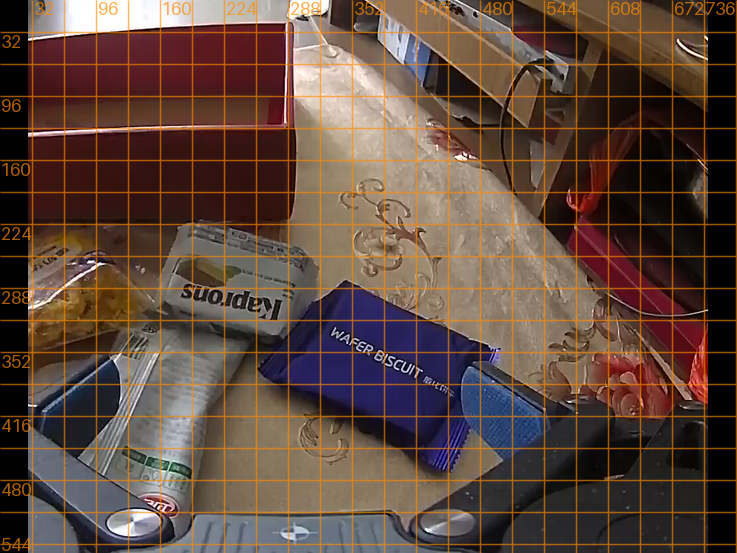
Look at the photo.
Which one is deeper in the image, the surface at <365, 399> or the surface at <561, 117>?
the surface at <561, 117>
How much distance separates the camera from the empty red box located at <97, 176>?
285mm
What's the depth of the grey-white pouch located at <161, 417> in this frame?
211mm
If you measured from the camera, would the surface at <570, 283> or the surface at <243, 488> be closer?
the surface at <243, 488>
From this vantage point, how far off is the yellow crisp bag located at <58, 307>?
226mm
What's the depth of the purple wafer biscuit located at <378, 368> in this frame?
257mm
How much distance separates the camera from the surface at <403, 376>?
255mm
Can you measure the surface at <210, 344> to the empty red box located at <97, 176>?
131mm
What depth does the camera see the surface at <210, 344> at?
251mm
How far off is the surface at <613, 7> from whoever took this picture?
474mm
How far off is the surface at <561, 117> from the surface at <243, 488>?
514mm
